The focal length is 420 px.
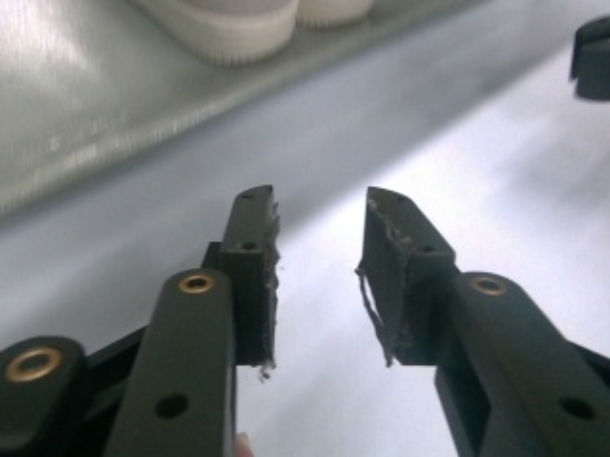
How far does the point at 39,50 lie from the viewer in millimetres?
178

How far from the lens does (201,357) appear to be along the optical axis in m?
0.060

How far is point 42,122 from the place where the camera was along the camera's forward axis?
16.1 cm

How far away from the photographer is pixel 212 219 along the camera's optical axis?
158mm

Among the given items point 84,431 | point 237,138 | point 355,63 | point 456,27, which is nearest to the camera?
point 84,431

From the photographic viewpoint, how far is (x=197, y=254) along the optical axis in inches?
5.89

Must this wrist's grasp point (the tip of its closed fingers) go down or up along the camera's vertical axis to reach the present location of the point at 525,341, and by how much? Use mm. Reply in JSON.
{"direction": "down", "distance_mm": 21}

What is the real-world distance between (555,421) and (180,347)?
0.161ft

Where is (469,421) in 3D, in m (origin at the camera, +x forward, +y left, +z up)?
(0.066, -0.026, -0.031)

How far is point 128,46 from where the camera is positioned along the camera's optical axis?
19.1 cm

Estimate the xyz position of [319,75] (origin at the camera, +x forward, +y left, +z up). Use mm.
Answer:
(208, -7, 77)

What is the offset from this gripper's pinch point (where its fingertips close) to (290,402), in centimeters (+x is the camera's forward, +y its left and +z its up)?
(2.5, 0.6, -6.1)

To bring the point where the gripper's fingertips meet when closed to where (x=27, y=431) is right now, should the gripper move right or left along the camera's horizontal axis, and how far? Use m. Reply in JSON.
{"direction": "left", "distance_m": 0.035}

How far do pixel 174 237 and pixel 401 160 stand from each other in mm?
108

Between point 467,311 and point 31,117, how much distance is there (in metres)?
0.175

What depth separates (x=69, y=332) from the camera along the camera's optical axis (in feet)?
0.421

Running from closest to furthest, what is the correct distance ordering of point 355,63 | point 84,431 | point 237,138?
point 84,431 < point 237,138 < point 355,63

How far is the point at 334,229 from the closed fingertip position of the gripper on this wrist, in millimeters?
61

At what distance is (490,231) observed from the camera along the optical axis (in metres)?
0.185

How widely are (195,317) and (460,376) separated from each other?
0.045 metres

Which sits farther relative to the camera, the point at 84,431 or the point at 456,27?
the point at 456,27

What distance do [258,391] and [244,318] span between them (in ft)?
0.191

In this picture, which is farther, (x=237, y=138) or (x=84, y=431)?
(x=237, y=138)

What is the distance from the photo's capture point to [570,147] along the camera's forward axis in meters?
0.224

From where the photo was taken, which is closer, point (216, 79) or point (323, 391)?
point (323, 391)

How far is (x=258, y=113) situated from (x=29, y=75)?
9.8 cm

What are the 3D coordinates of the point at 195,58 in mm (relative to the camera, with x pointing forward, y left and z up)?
(196, 53, 82)
